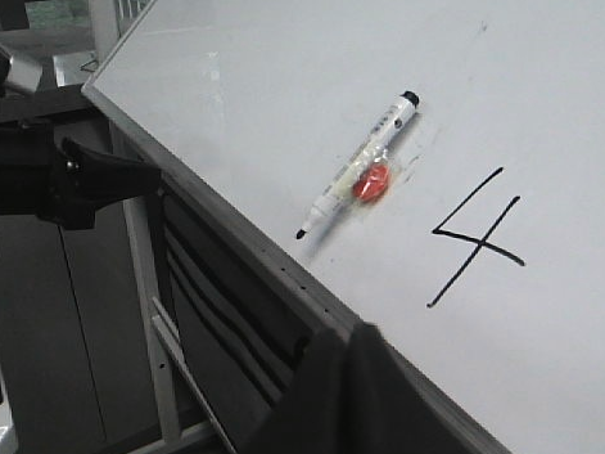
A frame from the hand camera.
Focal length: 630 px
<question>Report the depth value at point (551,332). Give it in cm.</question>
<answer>The depth is 30.6 centimeters.</answer>
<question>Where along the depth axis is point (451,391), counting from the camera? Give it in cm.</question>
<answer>Point (451,391) sits about 32.8 centimeters away.</answer>
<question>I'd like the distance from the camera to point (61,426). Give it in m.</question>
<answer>I'd estimate 1.308 meters.</answer>
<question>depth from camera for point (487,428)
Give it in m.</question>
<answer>It's 0.305 meters away.</answer>
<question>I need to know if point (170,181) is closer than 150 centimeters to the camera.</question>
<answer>Yes</answer>
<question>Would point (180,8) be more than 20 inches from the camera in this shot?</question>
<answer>Yes</answer>
